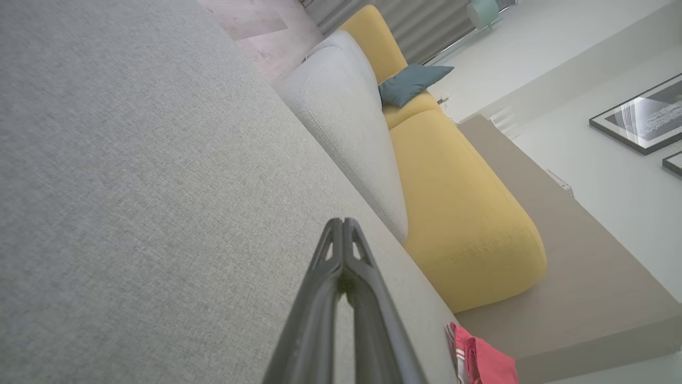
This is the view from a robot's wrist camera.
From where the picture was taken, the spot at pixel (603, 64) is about 1576 millimetres away.
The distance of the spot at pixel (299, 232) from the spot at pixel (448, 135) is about 1202 millimetres.
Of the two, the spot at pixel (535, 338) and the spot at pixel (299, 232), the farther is the spot at pixel (535, 338).
